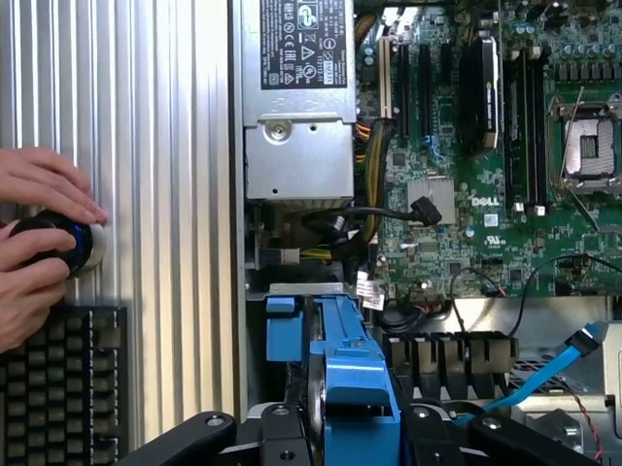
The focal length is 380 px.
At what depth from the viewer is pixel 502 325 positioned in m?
0.39

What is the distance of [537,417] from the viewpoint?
10.75 inches

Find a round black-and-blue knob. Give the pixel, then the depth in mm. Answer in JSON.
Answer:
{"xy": [67, 246], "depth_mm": 341}

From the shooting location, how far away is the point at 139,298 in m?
0.40

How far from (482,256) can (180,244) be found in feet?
0.99

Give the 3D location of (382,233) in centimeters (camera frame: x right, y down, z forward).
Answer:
(7.0, -0.4, 37.1)

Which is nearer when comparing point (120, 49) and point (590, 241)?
point (590, 241)

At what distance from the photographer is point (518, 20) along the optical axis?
36.8 cm

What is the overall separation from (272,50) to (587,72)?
0.33m

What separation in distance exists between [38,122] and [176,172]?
0.16 m

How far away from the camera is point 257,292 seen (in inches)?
9.78

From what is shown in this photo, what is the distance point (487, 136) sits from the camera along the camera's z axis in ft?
0.99

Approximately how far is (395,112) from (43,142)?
0.36 meters

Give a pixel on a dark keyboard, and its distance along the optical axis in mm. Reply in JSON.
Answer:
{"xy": [58, 389], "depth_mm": 359}

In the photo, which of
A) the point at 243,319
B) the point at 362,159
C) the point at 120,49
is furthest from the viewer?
the point at 120,49

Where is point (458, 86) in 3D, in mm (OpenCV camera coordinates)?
(145, -147, 371)

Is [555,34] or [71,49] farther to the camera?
[71,49]

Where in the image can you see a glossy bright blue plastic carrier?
(352, 373)

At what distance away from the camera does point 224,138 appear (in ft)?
1.30

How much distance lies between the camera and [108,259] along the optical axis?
0.40 meters
